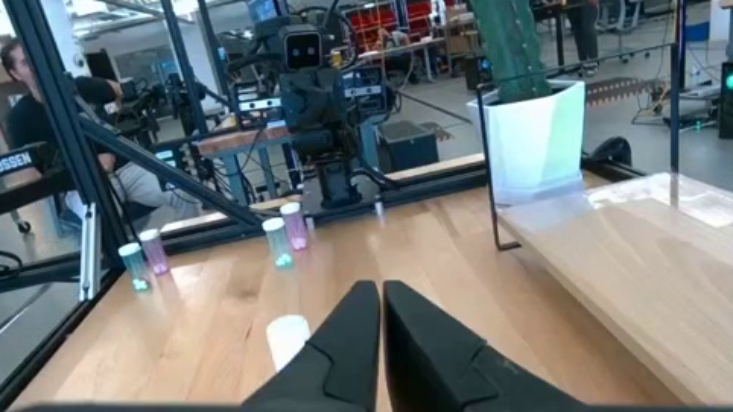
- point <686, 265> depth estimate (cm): 37
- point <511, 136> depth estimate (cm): 63
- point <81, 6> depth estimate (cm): 346
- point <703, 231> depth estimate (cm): 41
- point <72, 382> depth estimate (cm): 46
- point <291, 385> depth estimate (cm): 6
